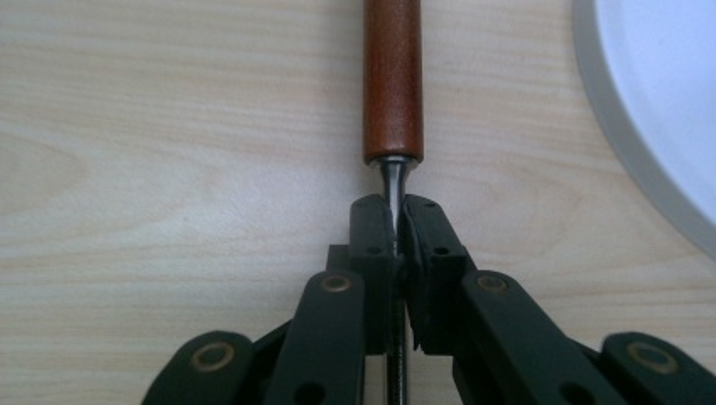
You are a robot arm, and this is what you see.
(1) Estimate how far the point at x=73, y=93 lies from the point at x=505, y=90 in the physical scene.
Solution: 15.9 cm.
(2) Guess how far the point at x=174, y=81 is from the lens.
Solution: 13.3 cm.
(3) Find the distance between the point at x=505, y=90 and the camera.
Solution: 14.2 cm.
